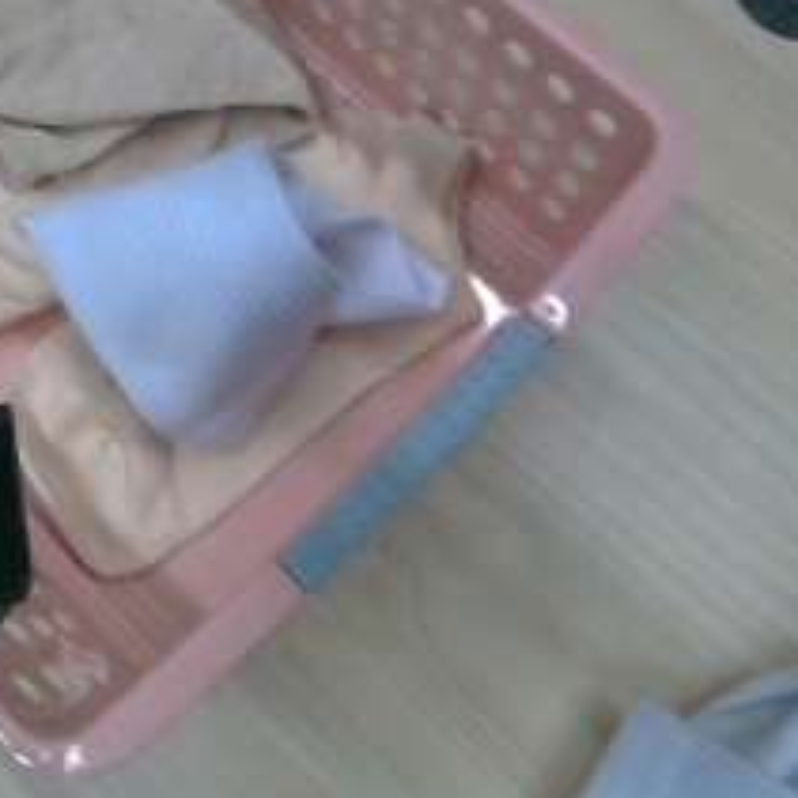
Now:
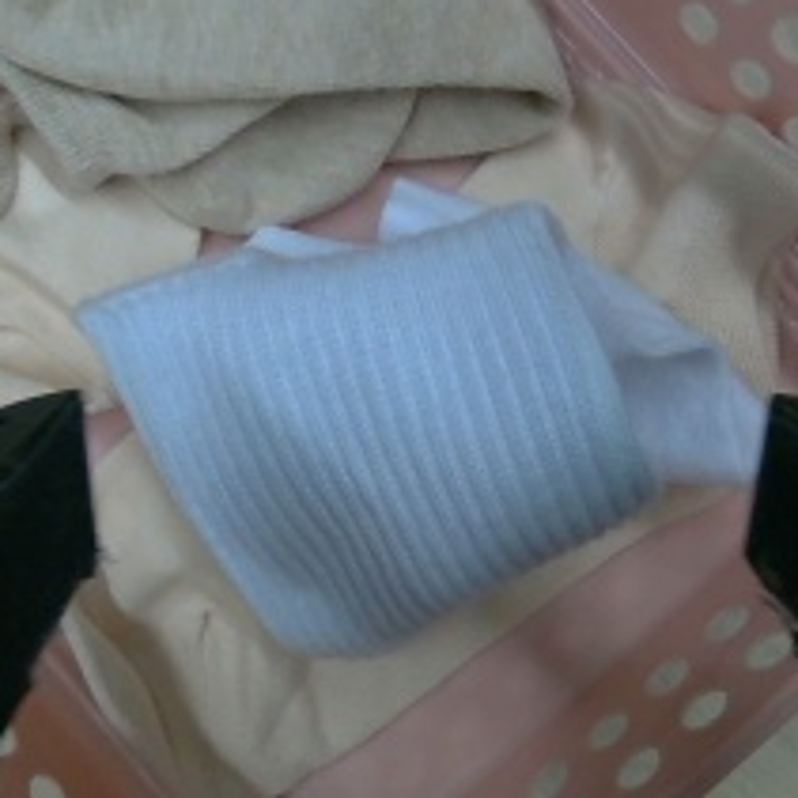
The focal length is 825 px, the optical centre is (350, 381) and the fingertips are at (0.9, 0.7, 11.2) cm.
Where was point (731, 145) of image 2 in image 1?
[411, 129]
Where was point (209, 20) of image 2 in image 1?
[97, 78]
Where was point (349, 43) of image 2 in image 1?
[178, 84]
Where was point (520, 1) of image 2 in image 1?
[282, 60]
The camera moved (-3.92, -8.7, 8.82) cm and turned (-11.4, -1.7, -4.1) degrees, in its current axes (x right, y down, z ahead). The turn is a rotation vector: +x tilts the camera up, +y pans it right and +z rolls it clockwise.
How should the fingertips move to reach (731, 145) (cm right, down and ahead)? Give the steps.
Match in image 1: (411, 129)
Lens distortion: small
Corrected for the turn = (411, 129) rotated by (11.4, 1.7, 4.1) degrees = (468, -59)
Parallax in x = 468 - 731 = -263 px
Pixels from centre = 468 - 350 = 118 px
Depth = (focal length * move right - pixels from centre * move ahead) / parallax = (825 * (-3.92) - 118 * 8.82) / (-263) = (-3234 - 1040.76) / (-263) = -4274.76 / (-263) = 16.3 cm
Right of the camera = (x - centre x) * depth / focal length = (731 - 350) * 16.3 / 825 = 7.5 cm
Down from the camera = (y - centre y) * depth / focal length = (145 - 381) * 16.3 / 825 = -4.7 cm
Offset = (right, down, depth) - fingertips = (7.5, -4.7, 16.3) - (0.9, 0.7, 11.2) = (6.6, -5.4, 5.1) cm
Between the fingers? no
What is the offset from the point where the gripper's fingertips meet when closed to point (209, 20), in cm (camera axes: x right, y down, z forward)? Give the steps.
Match in image 1: (97, 78)
Lens distortion: small
Corrected for the turn = (97, 78) rotated by (11.4, 1.7, 4.1) degrees = (130, -141)
Parallax in y = -141 - 20 = -161 px
Pixels from centre = -141 - 381 = -522 px
Depth = (focal length * move down - pixels from centre * move ahead) / parallax = (825 * (-8.7) - (-522) * 8.82) / (-161) = (-7177.5 - (-4604.04)) / (-161) = -2573.46 / (-161) = 16.0 cm
Right of the camera = (x - centre x) * depth / focal length = (209 - 350) * 16.0 / 825 = -2.7 cm
Down from the camera = (y - centre y) * depth / focal length = (20 - 381) * 16.0 / 825 = -7.0 cm
Offset = (right, down, depth) - fingertips = (-2.7, -7.0, 16.0) - (0.9, 0.7, 11.2) = (-3.6, -7.7, 4.8) cm
Between the fingers? no
